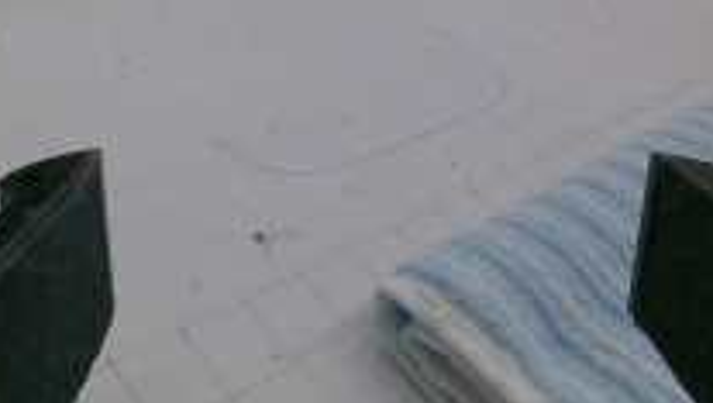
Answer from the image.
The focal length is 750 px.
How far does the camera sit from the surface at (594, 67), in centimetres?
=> Around 36.5 centimetres.
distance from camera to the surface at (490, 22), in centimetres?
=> Around 38.4 centimetres.
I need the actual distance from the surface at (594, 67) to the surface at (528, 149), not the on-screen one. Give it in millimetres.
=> Around 97 millimetres.
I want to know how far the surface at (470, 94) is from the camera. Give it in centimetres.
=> Around 31.9 centimetres.
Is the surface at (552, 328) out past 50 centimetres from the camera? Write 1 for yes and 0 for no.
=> 0
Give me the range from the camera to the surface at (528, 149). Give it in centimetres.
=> Around 29.4 centimetres.
